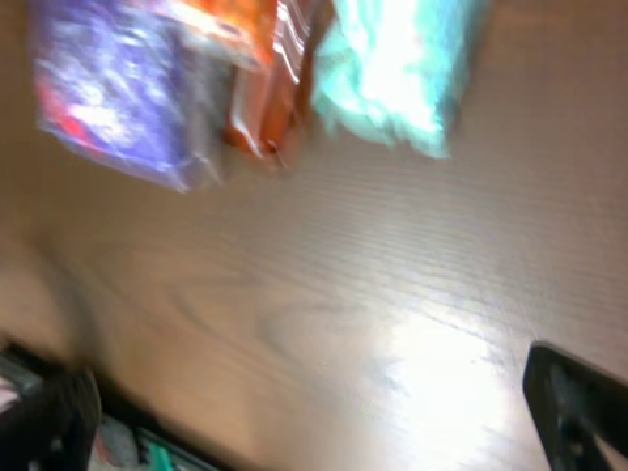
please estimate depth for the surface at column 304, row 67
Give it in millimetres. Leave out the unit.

244

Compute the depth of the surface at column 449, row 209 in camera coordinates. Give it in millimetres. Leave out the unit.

249

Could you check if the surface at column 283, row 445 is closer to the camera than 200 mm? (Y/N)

N

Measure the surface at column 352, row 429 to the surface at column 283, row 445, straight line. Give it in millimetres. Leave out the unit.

79

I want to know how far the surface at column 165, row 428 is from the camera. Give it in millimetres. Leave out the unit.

452

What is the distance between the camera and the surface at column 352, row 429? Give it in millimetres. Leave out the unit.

332

